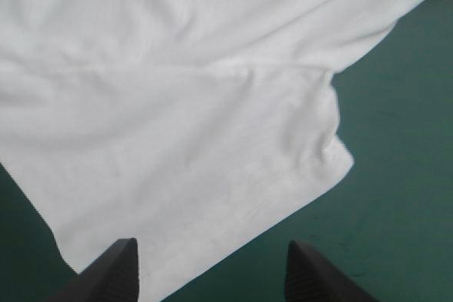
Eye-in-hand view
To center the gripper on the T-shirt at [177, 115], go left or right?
Left.
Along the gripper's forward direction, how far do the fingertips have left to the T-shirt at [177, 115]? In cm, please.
~12.9 cm.
